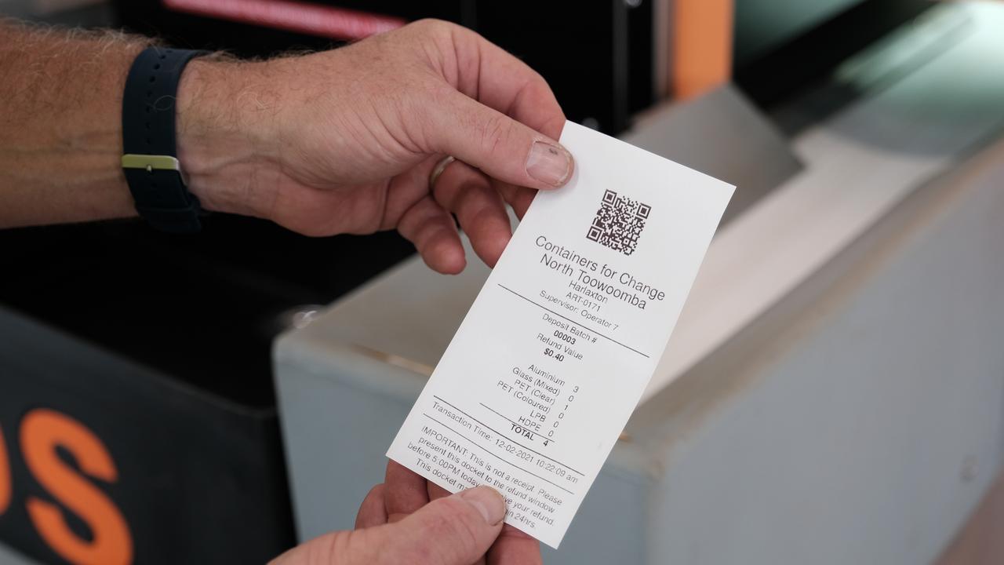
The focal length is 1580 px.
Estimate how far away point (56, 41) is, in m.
0.791
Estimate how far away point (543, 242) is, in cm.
64.9
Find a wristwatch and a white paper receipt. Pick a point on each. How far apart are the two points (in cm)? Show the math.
Wristwatch: at (158, 142), depth ≈ 74.4 cm
White paper receipt: at (565, 333), depth ≈ 63.6 cm
Gap in the image plane ≈ 20.7 cm
Depth gap = 74.4 − 63.6 = 10.8 cm
Distance = √(gap in the image plane² + depth gap²) = √(20.7² + 10.8²) = 23.3 cm
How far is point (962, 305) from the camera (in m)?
0.925
